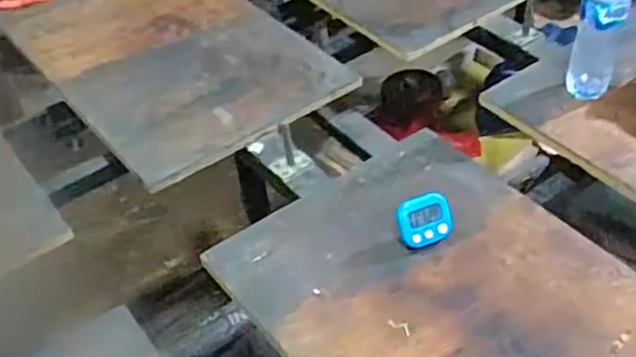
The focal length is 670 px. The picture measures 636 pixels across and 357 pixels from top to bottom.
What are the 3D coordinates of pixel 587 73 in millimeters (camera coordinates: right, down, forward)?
(421, -161, 1048)

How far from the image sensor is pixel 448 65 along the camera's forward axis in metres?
2.135

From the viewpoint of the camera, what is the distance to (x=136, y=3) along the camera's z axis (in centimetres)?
145.7

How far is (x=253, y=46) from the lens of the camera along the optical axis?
1.283 metres

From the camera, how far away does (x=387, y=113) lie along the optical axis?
2035 mm

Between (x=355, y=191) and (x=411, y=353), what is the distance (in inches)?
11.15

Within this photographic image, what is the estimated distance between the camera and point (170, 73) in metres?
1.263

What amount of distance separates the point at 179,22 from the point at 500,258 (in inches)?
32.95

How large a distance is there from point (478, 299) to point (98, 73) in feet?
2.686

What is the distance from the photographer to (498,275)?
31.82 inches

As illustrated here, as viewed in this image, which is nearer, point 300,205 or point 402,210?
point 402,210

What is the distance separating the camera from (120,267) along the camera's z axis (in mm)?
2296

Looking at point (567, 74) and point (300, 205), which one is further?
point (567, 74)

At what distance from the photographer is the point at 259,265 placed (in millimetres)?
880

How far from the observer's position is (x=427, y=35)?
51.61 inches

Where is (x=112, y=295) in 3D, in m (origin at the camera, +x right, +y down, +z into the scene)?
(-0.678, 0.398, 2.278)

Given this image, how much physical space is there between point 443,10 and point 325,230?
0.646m

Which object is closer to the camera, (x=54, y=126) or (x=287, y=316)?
(x=287, y=316)

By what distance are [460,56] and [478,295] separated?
146.1 cm

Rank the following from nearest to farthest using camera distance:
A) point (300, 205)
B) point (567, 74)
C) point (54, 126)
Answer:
point (300, 205) < point (567, 74) < point (54, 126)

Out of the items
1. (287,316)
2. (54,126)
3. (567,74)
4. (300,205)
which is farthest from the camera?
(54,126)

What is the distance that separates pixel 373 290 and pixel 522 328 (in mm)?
190

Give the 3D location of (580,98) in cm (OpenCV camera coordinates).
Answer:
(42.3, -12.6, 107.5)
